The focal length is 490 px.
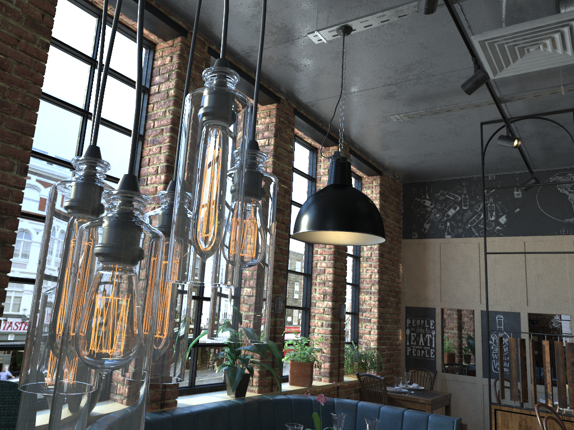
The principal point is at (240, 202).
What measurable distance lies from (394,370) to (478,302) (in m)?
1.31

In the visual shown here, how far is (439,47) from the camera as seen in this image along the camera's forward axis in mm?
3452

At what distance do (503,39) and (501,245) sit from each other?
3.99 m

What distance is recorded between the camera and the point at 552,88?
143 inches

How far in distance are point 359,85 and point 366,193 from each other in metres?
2.36

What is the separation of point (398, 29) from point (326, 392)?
3.23 m

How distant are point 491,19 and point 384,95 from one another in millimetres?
1216

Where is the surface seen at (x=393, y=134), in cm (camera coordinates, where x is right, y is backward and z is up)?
(159, -512, 70)

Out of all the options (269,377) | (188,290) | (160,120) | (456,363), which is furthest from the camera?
(456,363)

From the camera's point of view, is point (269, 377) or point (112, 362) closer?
point (112, 362)

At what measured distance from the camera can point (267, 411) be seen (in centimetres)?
350

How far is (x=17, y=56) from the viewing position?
2363 mm

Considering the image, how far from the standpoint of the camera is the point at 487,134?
16.2 ft

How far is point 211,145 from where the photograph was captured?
0.53m

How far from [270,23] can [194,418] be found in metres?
2.56

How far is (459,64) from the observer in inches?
144

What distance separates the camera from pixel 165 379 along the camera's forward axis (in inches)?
24.1

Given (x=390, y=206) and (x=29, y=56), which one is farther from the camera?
(x=390, y=206)

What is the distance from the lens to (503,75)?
288cm

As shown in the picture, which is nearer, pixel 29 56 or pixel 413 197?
pixel 29 56

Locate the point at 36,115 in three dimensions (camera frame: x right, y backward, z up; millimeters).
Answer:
(-999, -2423, 428)

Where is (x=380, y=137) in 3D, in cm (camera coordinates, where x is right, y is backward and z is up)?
(148, -522, 69)

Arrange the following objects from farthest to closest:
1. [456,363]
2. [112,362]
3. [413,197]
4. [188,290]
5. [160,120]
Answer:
1. [413,197]
2. [456,363]
3. [160,120]
4. [188,290]
5. [112,362]
